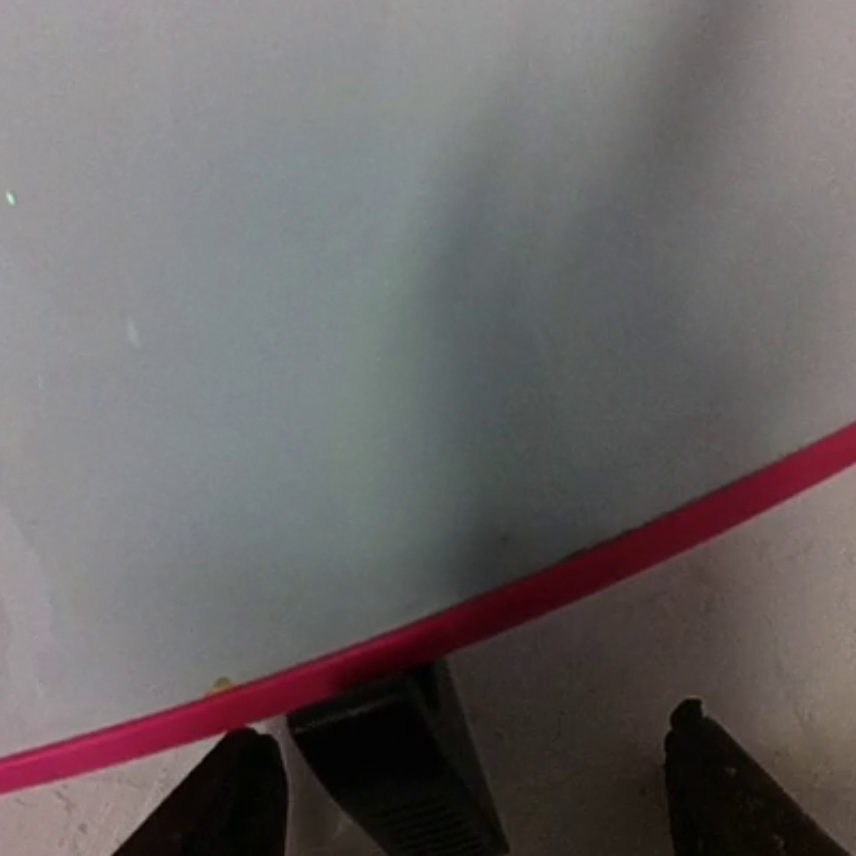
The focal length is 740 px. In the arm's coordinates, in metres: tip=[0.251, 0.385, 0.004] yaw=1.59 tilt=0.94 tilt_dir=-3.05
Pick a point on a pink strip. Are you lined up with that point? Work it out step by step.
Pink strip: pixel (591, 572)
Spot straight below the gripper: (488, 760)
Gap right in the picture ≈ 0.017 m
Gap up in the picture ≈ 0.029 m
Picture right, in the arm's axes = (cos(yaw), sin(yaw)) = (cos(1.59), sin(1.59)) = (-0.019, 1.000)
Picture up, in the arm's axes = (-sin(yaw), cos(yaw)) = (-1.000, -0.019)
Move = gap right × picture right + gap up × picture up = 0.017 × (-0.019, 1.000) + 0.029 × (-1.000, -0.019) = (-0.029, 0.016) m
Goal = tip + move = (0.251, 0.385) + (-0.029, 0.016) = (0.222, 0.401) m
Length of the move = √((-0.029)² + 0.016²) = 0.033 m
Lined up (within 0.02 m)? 0.033 ≥ 0.02, so no
